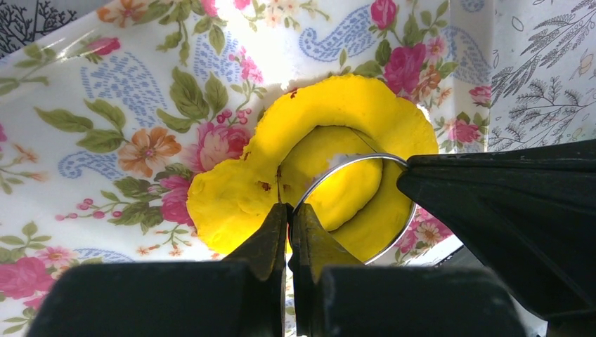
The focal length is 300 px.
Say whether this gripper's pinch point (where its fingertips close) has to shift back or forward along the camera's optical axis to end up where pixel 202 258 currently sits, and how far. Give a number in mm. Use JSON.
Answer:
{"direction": "forward", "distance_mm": 18}

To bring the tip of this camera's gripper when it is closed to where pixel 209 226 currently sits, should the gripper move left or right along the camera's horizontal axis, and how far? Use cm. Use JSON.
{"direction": "left", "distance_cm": 4.1}

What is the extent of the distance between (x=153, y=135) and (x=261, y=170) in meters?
0.048

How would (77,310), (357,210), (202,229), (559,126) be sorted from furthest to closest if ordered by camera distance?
1. (559,126)
2. (357,210)
3. (202,229)
4. (77,310)

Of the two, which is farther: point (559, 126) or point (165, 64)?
point (559, 126)

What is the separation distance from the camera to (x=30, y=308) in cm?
14.7

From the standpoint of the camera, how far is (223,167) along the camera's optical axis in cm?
13.3

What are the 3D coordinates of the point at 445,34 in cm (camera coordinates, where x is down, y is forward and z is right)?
(-6.6, 14.3, 7.0)

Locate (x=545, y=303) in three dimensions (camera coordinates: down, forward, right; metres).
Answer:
(0.051, 0.116, 0.095)

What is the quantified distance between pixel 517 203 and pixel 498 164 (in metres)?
0.016

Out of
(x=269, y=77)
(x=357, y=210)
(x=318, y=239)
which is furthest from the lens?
(x=357, y=210)

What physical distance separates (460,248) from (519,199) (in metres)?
0.202

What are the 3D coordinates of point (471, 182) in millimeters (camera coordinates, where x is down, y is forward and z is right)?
(4, 115, 66)

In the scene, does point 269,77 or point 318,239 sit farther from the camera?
point 269,77

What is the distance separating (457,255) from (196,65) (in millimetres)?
281

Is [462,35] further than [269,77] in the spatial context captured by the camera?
Yes

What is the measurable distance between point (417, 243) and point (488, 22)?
6.35 inches

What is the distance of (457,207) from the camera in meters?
0.126

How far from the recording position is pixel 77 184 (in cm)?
12.3

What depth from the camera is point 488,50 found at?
0.160 metres

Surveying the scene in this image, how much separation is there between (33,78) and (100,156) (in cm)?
3.4

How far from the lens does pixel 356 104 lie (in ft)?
0.463

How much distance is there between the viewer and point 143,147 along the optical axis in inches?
4.86

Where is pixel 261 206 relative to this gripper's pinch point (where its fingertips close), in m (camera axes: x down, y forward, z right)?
(-0.002, -0.003, -0.016)

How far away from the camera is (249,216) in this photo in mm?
148

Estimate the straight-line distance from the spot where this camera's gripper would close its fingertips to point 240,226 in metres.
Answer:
0.028

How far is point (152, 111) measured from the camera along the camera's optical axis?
11.7cm
